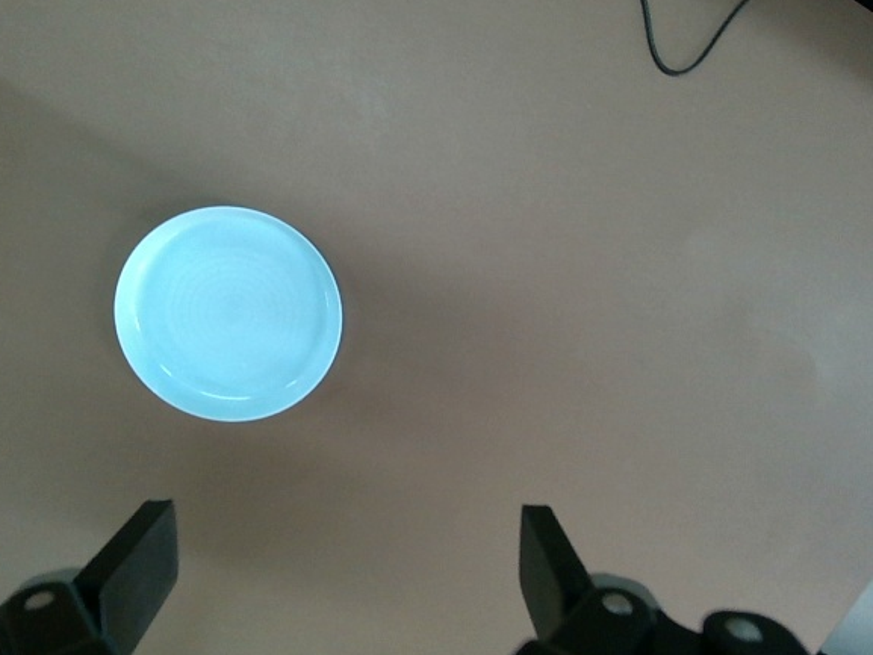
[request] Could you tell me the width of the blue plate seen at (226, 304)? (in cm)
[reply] I'd put it at 18.7 centimetres.
